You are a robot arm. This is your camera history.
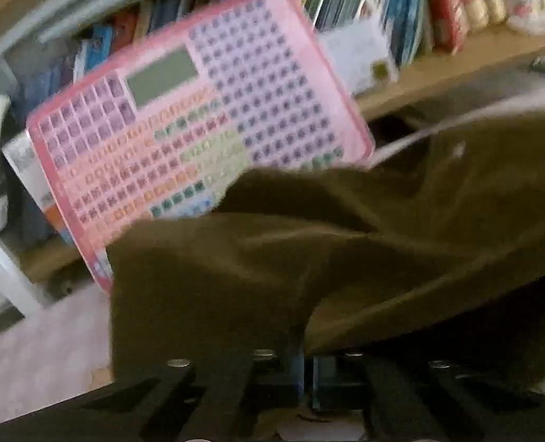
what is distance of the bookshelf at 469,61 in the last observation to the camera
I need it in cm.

40 cm

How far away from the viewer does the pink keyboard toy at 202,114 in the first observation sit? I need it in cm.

36 cm

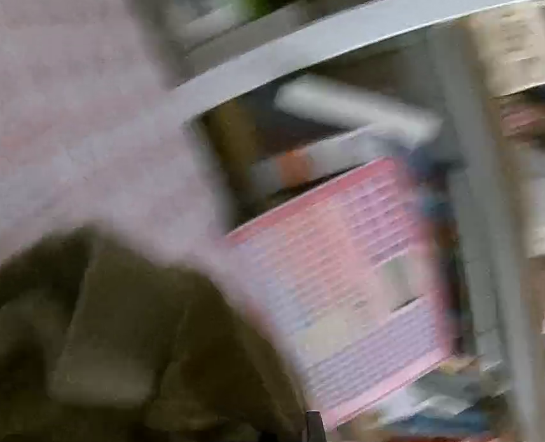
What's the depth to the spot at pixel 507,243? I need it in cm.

60 cm

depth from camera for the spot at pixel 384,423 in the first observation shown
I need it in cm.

6 cm

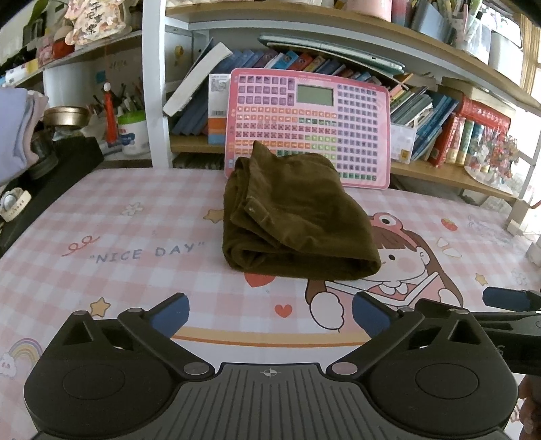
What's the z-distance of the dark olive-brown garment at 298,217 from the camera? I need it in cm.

27 cm

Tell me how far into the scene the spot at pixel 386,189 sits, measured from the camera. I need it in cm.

46 cm

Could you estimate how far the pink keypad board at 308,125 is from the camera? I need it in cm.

42 cm

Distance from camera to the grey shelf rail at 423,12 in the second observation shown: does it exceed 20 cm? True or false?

True

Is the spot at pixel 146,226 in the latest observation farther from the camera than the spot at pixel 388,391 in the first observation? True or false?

True

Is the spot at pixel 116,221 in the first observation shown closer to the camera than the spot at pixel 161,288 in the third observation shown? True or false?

False

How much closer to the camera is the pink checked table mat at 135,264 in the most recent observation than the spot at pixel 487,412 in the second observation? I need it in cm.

50 cm

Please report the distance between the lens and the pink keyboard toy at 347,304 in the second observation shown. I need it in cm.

55 cm

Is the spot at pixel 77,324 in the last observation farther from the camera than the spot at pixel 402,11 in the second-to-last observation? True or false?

False

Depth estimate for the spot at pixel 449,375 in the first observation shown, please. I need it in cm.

8 cm

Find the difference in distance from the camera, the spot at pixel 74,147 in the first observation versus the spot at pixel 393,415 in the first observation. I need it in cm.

29 cm

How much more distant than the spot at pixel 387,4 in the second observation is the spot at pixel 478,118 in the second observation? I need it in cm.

11 cm

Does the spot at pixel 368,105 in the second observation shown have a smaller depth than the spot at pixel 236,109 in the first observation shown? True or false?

False

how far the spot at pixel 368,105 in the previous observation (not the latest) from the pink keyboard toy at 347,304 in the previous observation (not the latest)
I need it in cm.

23 cm

